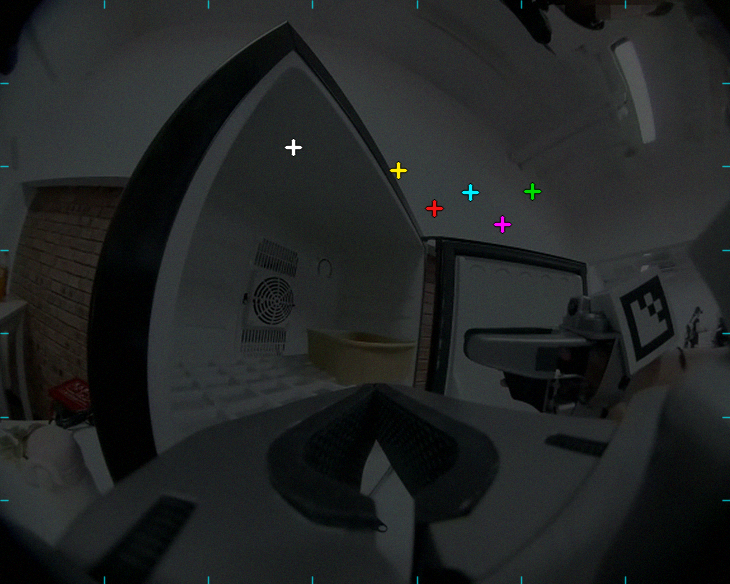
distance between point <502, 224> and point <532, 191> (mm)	1066
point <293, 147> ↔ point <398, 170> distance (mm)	884
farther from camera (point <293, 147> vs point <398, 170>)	point <398, 170>
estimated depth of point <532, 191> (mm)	1523
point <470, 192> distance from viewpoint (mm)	1066
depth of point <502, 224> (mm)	1184
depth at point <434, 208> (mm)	931
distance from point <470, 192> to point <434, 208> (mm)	405
